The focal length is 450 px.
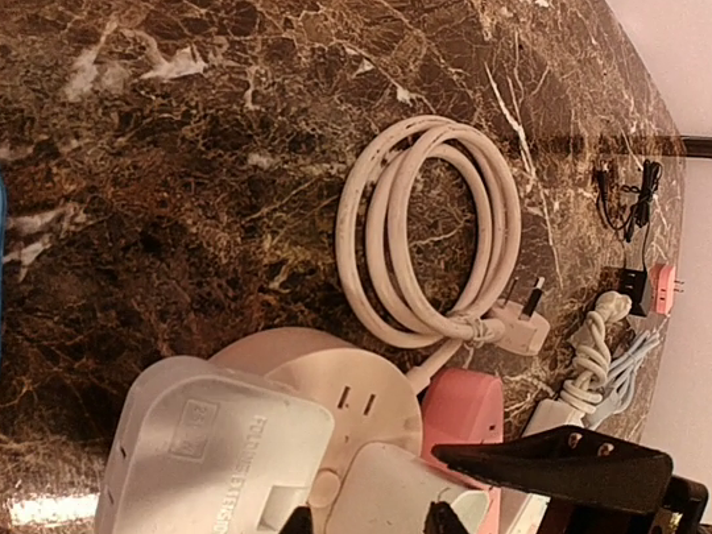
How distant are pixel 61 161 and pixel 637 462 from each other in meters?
0.194

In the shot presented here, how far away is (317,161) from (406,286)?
0.059 meters

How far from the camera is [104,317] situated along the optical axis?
0.117 m

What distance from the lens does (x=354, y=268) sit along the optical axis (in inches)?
6.58

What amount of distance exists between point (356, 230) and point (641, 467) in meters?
0.134

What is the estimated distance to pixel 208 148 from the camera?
13.2 cm

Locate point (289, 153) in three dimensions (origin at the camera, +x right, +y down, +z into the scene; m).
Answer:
(-0.023, -0.039, 0.150)

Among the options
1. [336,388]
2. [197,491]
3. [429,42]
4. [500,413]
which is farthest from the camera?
[500,413]

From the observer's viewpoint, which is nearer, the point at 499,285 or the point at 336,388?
the point at 336,388

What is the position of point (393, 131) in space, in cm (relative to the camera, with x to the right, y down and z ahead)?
(1.5, -5.4, 17.4)

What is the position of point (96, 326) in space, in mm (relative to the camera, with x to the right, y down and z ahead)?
(-75, 17, 115)

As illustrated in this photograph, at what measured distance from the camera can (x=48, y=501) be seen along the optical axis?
10.6 cm

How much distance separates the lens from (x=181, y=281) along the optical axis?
0.431 feet

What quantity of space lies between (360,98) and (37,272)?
0.420 feet

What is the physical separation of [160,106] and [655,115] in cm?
57.0

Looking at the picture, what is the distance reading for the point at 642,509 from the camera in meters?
0.111

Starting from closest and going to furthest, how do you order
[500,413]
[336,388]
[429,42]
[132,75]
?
[132,75]
[336,388]
[429,42]
[500,413]

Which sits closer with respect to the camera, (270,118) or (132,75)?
(132,75)

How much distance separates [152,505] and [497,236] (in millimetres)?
194

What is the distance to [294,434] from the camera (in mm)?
109

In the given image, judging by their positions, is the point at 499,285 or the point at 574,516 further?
the point at 499,285

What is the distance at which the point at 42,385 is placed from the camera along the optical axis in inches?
4.15

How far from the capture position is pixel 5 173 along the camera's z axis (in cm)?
9.3
